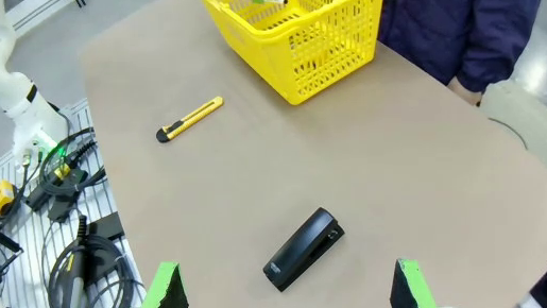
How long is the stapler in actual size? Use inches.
4 inches
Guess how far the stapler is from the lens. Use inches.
18 inches
